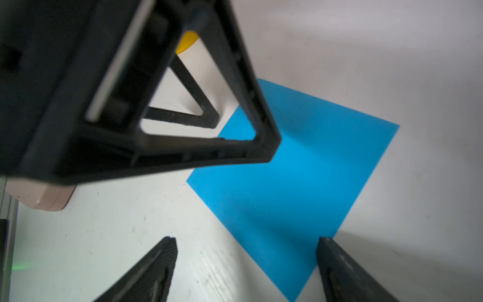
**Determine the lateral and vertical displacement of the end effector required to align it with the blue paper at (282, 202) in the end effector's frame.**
right 0.026 m, up 0.006 m

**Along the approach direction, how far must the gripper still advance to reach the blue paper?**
0.026 m

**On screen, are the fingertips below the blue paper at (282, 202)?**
yes

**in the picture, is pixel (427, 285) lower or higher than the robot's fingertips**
lower

